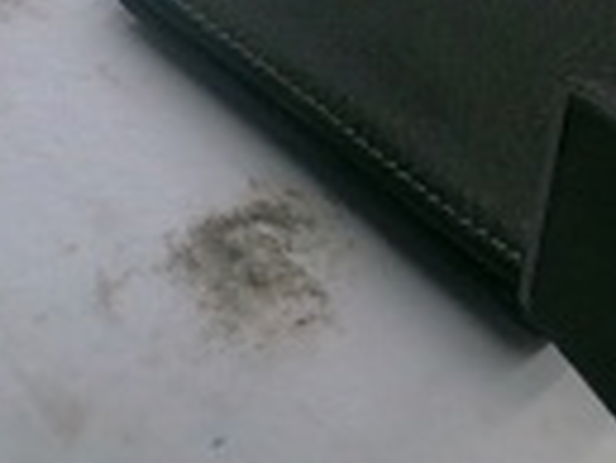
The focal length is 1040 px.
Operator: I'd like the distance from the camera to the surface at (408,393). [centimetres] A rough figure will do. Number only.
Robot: 17
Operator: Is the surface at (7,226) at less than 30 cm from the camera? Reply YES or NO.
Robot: YES.
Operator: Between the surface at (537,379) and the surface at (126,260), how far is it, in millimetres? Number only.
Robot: 65
